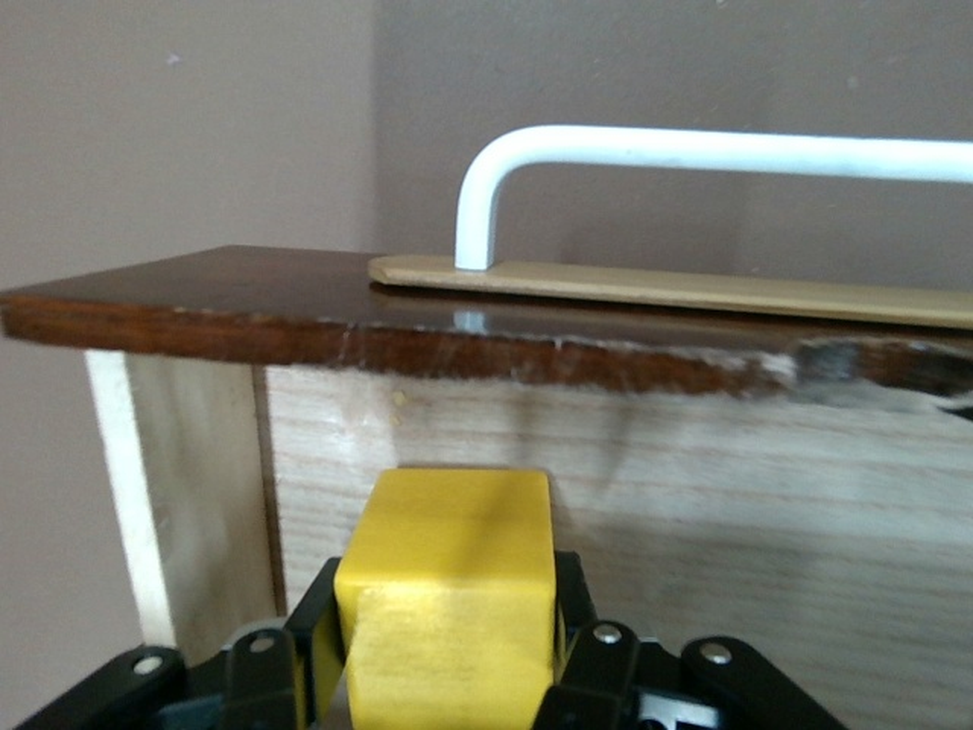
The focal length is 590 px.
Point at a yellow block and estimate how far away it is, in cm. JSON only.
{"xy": [444, 581], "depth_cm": 13.0}
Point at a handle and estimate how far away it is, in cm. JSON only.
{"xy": [579, 145], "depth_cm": 12.0}
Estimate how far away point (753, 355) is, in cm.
9.4
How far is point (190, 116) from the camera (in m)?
0.272
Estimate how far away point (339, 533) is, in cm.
19.2
